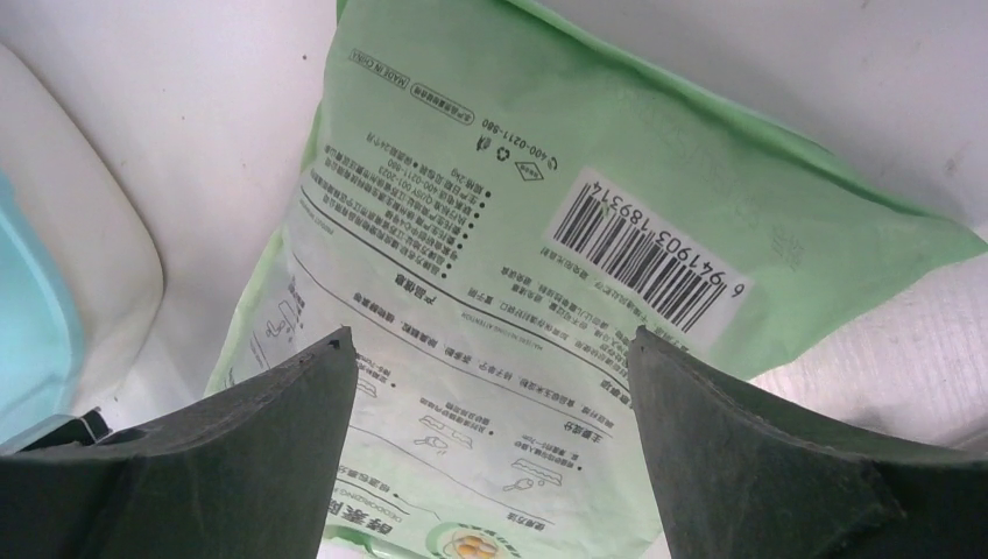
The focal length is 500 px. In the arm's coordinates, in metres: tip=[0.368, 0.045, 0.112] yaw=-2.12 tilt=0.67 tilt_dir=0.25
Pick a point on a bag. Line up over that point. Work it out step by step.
Bag: at (550, 203)
Going straight down, the gripper lands at: (564, 269)
Offset right in the image ≈ -0.008 m
Offset up in the image ≈ 0.024 m
Image right, in the arm's axes = (cos(yaw), sin(yaw)) = (cos(-2.12), sin(-2.12)) = (-0.522, -0.853)
Image up, in the arm's axes = (-sin(yaw), cos(yaw)) = (0.853, -0.522)
Move = offset right × image right + offset up × image up = -0.008 × (-0.522, -0.853) + 0.024 × (0.853, -0.522) = (0.025, -0.006) m
Goal = tip + move = (0.368, 0.045) + (0.025, -0.006) = (0.393, 0.039) m
Distance to move = √(0.025² + (-0.006)²) = 0.026 m
Lined up already (within 0.02 m)? 0.026 ≥ 0.02, so no
